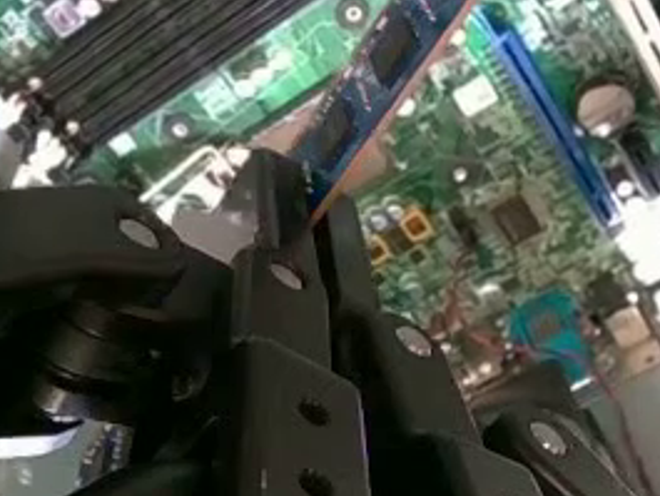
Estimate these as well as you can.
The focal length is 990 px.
Checking: how far is the point at (449, 198) from my camera right now? Round it. -> 38 cm
Checking: how far is the point at (559, 352) from my camera right now? Round it. -> 39 cm
Checking: how far is the point at (307, 312) from my camera right now? Round it. -> 12 cm
Checking: how far is the point at (163, 130) from my camera right now? Round it. -> 36 cm
Checking: how far is the point at (484, 315) from my camera right now? Round it. -> 41 cm
